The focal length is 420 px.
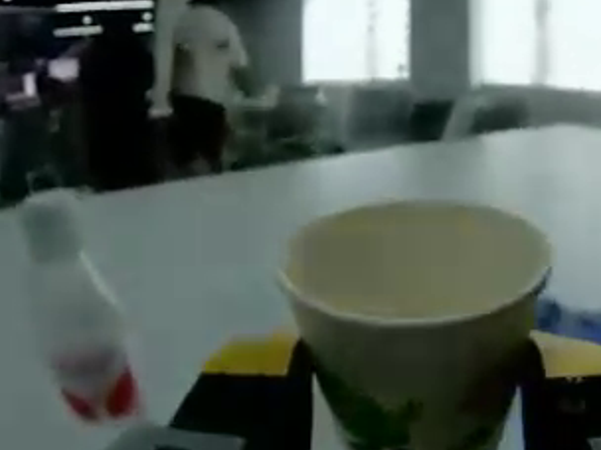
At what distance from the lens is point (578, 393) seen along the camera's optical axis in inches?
2.65

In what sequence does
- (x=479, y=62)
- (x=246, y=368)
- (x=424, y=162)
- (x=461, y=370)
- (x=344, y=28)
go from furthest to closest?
(x=344, y=28) → (x=479, y=62) → (x=424, y=162) → (x=246, y=368) → (x=461, y=370)

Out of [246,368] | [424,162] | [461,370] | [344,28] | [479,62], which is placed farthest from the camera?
[344,28]

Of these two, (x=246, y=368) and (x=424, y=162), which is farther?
(x=424, y=162)

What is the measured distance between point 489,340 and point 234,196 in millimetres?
784

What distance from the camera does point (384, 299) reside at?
0.124 m

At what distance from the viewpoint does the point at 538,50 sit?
214.5cm

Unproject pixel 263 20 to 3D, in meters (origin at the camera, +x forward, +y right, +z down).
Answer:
(5.146, -0.602, -2.667)

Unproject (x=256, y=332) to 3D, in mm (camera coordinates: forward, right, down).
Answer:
(383, -45, 100)

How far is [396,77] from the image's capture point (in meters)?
3.307

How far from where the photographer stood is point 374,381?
0.283 ft

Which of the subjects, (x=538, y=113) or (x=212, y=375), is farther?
(x=538, y=113)

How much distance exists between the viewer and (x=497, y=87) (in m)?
2.498

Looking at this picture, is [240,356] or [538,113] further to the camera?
[538,113]

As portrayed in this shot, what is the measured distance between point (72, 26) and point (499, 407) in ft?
20.190

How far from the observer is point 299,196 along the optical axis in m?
0.806

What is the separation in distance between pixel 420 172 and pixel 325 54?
358.2cm

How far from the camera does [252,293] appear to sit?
45.7 centimetres

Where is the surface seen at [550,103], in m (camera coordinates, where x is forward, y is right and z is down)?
(2.173, 1.524, -0.734)

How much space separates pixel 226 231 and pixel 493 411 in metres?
0.576

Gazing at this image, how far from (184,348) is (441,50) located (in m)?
3.055

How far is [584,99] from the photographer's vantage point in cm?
196.1

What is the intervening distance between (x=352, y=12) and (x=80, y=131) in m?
2.662
